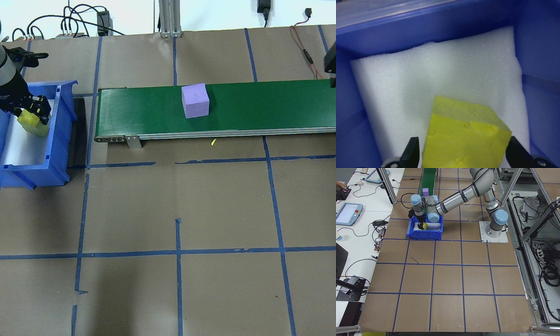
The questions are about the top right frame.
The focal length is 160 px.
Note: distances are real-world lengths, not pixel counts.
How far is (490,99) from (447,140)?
0.257 ft

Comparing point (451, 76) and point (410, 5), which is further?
point (451, 76)

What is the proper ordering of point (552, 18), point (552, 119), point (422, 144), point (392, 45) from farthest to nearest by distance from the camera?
1. point (422, 144)
2. point (392, 45)
3. point (552, 119)
4. point (552, 18)

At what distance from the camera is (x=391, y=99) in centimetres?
17.4

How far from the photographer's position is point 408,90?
174 mm

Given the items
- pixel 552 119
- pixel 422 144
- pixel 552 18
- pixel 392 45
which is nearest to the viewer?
pixel 552 18

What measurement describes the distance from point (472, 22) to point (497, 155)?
0.379 feet

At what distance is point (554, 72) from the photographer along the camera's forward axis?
0.403ft

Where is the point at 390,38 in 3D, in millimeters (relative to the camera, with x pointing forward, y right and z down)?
(149, -54, -42)

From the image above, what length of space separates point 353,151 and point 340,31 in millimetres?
105

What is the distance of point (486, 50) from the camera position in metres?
0.168

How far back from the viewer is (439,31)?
15.4 centimetres

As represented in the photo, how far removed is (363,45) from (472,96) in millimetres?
118

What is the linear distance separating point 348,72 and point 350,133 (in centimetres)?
6.0

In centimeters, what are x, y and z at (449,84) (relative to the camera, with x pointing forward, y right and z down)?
(17.4, 0.0, 0.0)

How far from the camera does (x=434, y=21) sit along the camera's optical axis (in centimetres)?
13.9

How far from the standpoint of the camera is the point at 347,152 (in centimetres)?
13.9

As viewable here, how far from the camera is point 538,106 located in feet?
0.503

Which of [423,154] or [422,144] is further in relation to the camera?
[422,144]

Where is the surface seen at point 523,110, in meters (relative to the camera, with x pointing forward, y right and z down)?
(0.178, 0.082, 0.029)

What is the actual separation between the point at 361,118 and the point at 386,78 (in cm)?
4.8

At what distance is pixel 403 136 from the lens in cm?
18.2

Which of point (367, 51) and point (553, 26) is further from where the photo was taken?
point (367, 51)
